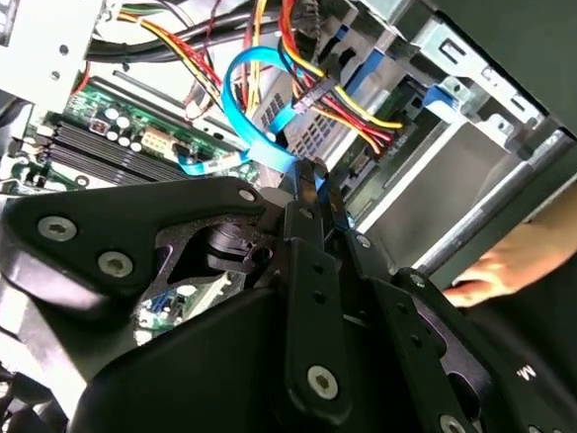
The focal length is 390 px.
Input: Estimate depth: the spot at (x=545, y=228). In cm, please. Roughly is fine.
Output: 48 cm
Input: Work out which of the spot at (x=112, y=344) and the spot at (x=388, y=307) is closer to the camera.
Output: the spot at (x=112, y=344)
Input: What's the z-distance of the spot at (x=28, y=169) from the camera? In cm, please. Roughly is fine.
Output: 30 cm
